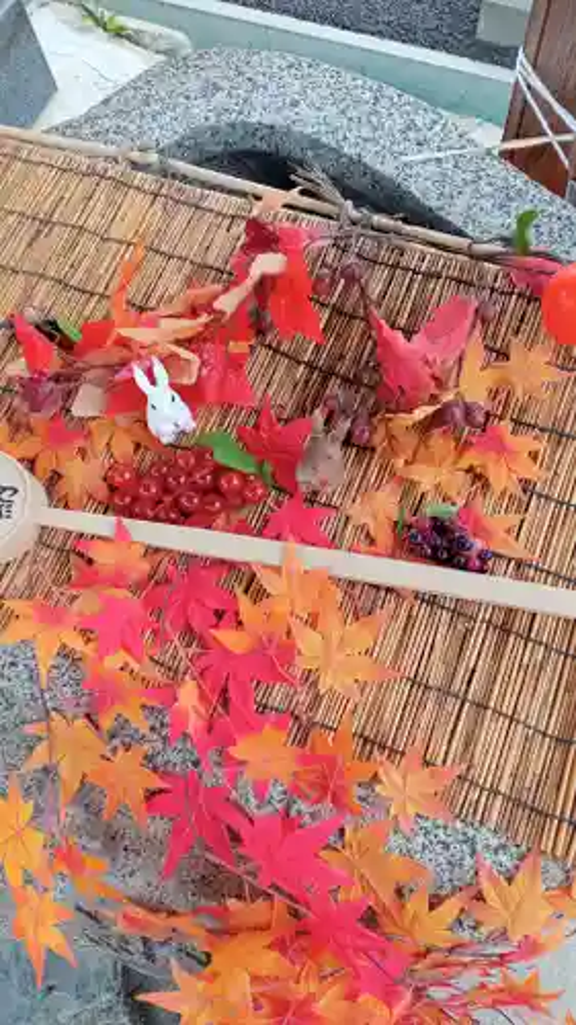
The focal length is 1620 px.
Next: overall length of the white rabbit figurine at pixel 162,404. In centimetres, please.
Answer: Maybe 5.0 cm.
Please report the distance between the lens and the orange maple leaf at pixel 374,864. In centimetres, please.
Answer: 87.3 cm, roughly.
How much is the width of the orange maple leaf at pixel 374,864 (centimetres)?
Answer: The orange maple leaf at pixel 374,864: about 5.8 cm.
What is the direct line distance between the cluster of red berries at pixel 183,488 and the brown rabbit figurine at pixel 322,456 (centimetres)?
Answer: Just about 8.4 cm.
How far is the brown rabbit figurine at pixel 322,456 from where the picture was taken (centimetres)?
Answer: 94.3 cm or so.
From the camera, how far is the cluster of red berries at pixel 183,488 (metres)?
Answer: Roughly 0.946 m from the viewpoint.
